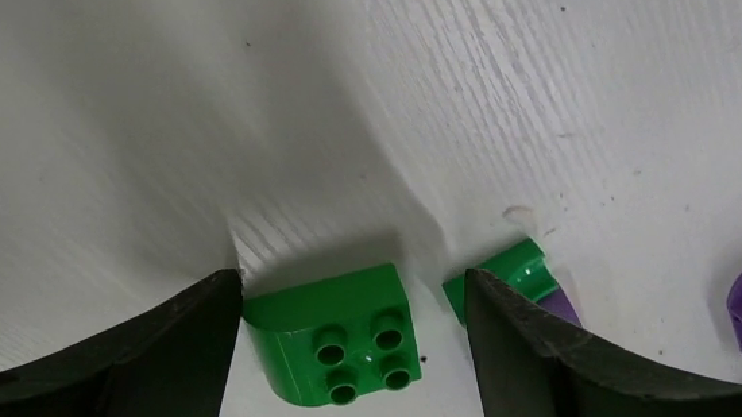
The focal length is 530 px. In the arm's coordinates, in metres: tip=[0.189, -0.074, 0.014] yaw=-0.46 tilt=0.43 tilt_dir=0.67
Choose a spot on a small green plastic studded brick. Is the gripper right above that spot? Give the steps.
Small green plastic studded brick: pixel (336, 350)
Where the gripper would land: (348, 279)
Offset right in the image ≈ -0.006 m
Offset up in the image ≈ -0.013 m
Image right, in the arm's axes = (cos(yaw), sin(yaw)) = (cos(-0.46), sin(-0.46)) = (0.896, -0.444)
Image up, in the arm's axes = (-sin(yaw), cos(yaw)) = (0.444, 0.896)
Move = offset right * image right + offset up * image up = -0.006 * (0.896, -0.444) + (-0.013) * (0.444, 0.896) = (-0.011, -0.009) m
Goal = tip + move = (0.189, -0.074) + (-0.011, -0.009) = (0.178, -0.083) m
Length of the move = sqrt((-0.011)^2 + (-0.009)^2) = 0.014 m
Lined up (within 0.02 m)? 0.014 < 0.02, so yes
